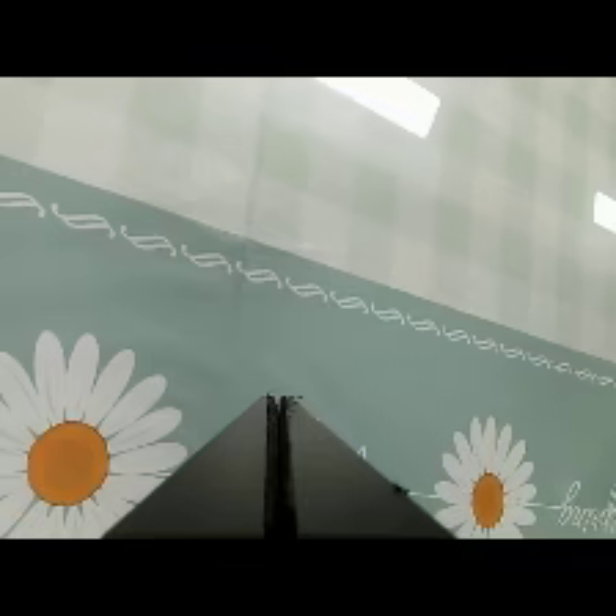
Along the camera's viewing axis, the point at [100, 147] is 0.32 m out.
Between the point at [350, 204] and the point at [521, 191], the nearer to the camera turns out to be the point at [350, 204].
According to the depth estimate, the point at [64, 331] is 0.31 m from the camera.
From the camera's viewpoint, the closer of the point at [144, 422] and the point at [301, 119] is the point at [144, 422].
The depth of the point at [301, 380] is 0.39 m.
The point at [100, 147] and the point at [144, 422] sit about 0.14 m from each other.
